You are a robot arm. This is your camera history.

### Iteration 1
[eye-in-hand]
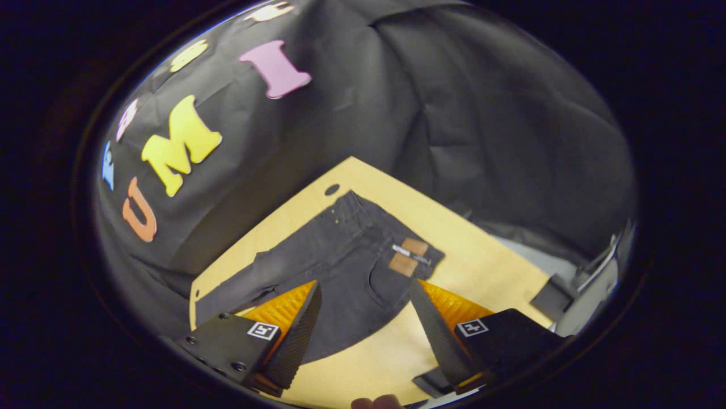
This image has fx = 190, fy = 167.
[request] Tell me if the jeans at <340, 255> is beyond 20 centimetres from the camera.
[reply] yep
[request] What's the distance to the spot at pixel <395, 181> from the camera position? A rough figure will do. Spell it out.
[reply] forty-six centimetres
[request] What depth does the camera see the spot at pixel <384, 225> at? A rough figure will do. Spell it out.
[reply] thirty-four centimetres
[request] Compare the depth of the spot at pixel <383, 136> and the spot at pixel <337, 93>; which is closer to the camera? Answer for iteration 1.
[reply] the spot at pixel <337, 93>
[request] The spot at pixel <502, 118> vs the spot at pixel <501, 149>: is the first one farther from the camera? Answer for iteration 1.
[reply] nope

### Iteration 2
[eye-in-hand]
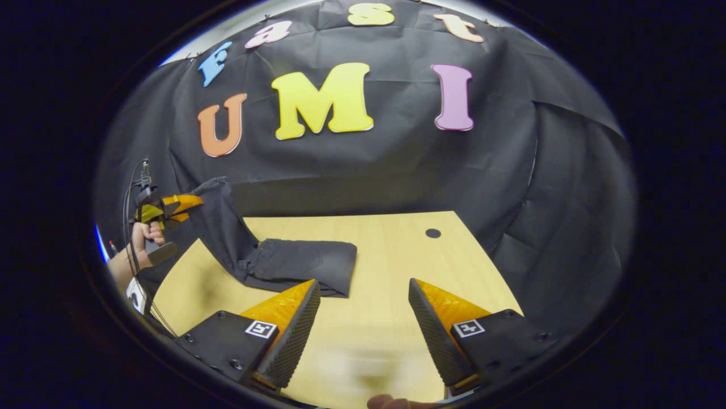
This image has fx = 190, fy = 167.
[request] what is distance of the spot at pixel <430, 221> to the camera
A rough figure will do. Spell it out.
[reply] sixty-seven centimetres
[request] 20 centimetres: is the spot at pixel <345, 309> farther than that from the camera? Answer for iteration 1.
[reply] yep
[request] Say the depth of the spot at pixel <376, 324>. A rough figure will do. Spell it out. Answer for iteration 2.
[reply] thirty-one centimetres
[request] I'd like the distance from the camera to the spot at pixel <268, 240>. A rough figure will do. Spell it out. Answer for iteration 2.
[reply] fifty-one centimetres
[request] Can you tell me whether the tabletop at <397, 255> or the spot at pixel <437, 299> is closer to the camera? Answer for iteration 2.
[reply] the spot at pixel <437, 299>
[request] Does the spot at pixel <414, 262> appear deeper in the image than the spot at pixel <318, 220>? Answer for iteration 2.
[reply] nope
